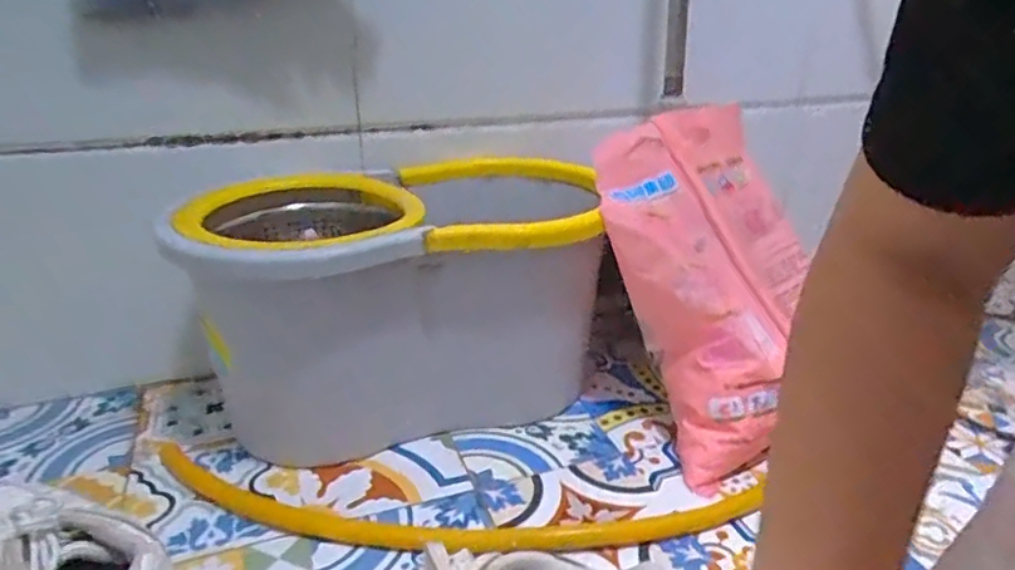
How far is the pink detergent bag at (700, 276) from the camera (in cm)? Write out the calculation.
Edge pixels: (662, 112), (768, 448)
True size ≈ 35.0 cm
Size in pixels = √((768 - 662)² + (448 - 112)²) = 352 px
Focal length ≈ 700 px
Depth = focal length × true size / size in pixels = 700 × 35.0 / 352 = 69.6 cm
